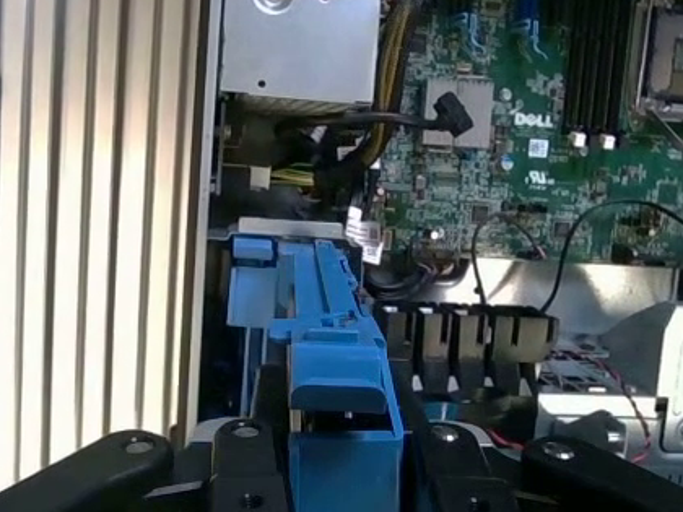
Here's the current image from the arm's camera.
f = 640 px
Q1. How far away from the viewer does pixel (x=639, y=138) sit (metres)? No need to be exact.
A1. The depth is 0.45 m.

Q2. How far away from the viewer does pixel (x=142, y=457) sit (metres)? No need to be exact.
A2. The depth is 0.10 m.

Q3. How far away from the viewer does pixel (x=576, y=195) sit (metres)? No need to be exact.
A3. The depth is 0.45 m.

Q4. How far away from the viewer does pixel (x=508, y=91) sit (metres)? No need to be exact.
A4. The depth is 0.42 m.

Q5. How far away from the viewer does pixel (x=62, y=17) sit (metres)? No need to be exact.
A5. The depth is 0.38 m.

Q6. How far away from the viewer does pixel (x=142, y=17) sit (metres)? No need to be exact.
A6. The depth is 0.39 m.

